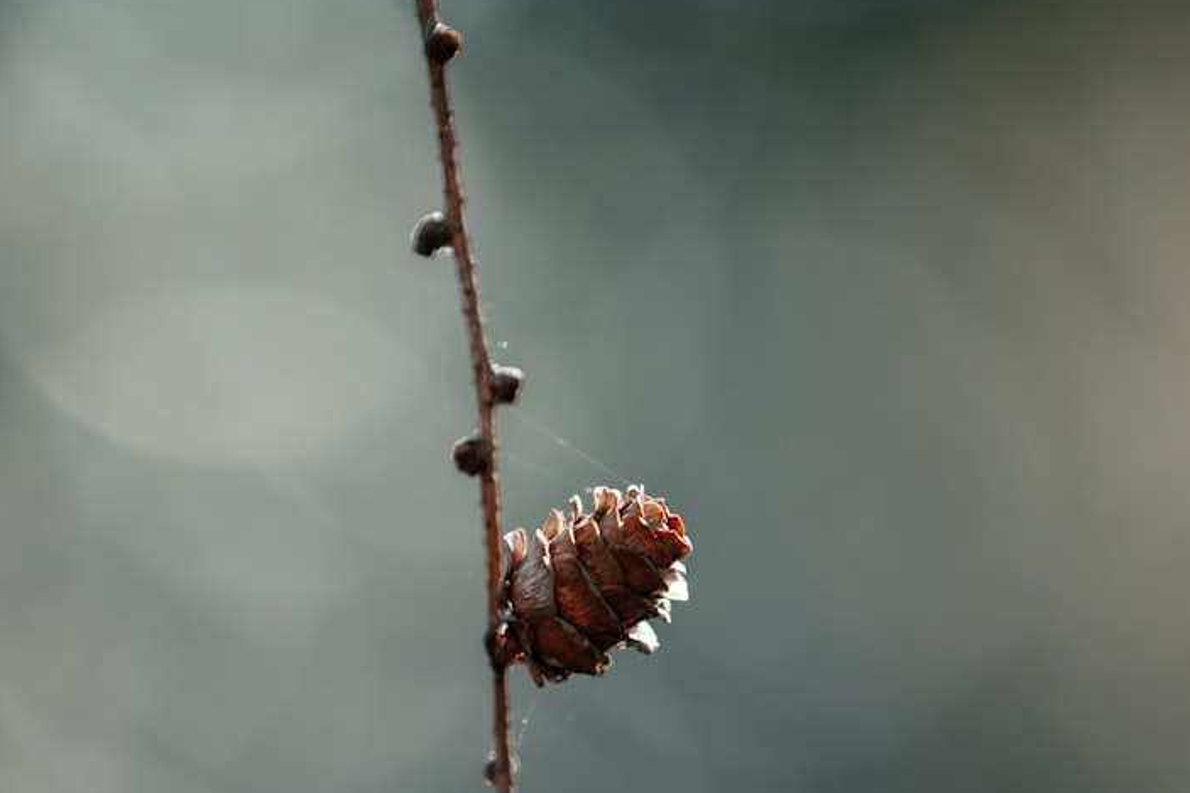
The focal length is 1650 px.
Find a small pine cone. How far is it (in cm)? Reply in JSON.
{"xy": [589, 584], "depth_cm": 18.9}
